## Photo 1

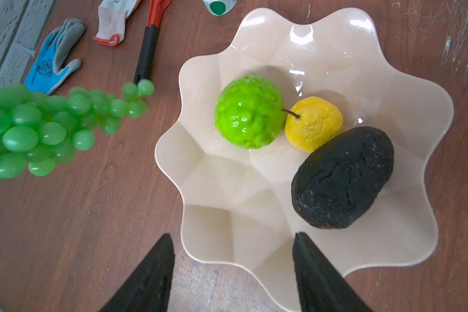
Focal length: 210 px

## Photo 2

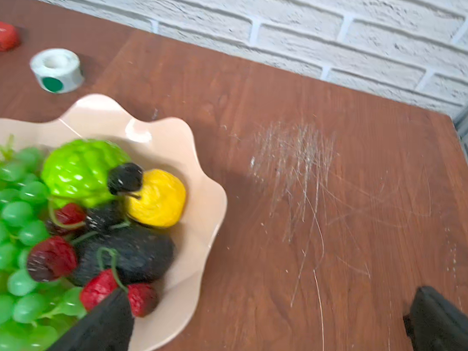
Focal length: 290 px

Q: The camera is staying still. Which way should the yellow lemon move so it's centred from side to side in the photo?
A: right
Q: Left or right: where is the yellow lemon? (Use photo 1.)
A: right
